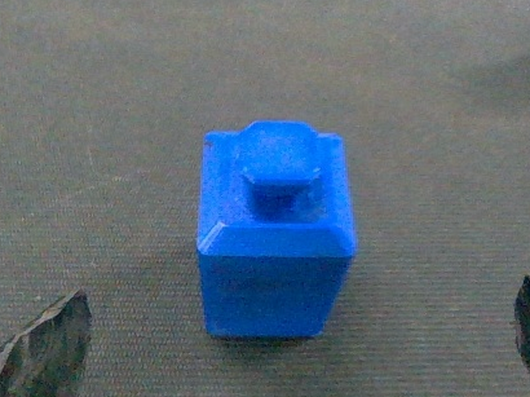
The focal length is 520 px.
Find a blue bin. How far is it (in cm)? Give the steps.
Location: (277, 238)
Endpoints: (198, 230), (353, 230)
Size in pixels = 353 - 198 = 155 px
True size ~ 4.5 cm
Depth = focal length * true size / size in pixels = 520 * 4.5 / 155 = 15.1 cm
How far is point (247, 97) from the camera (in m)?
0.286
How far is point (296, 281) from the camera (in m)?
0.164
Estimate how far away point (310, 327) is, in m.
0.197
